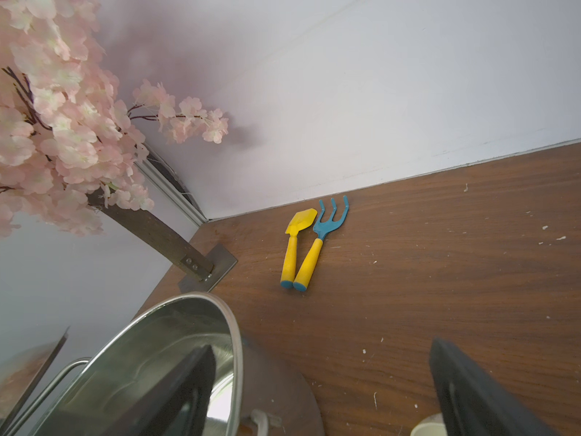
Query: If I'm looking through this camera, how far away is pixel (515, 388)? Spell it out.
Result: twenty-one centimetres
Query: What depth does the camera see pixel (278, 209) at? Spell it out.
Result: sixty-eight centimetres
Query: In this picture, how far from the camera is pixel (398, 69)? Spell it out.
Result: thirty-nine centimetres
